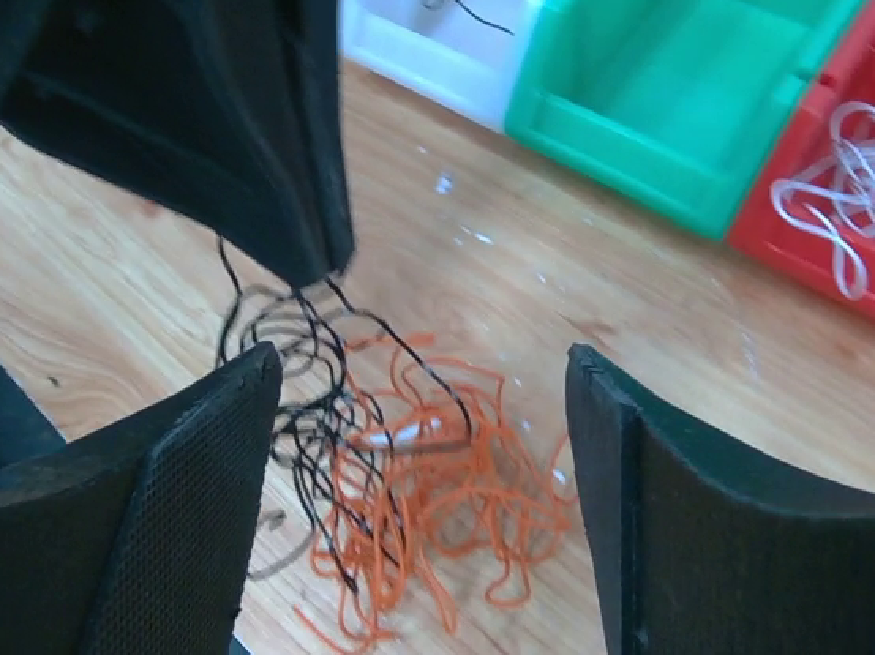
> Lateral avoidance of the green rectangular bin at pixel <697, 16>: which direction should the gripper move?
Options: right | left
left
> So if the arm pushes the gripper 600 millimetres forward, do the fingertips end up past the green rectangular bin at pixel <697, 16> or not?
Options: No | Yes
Yes
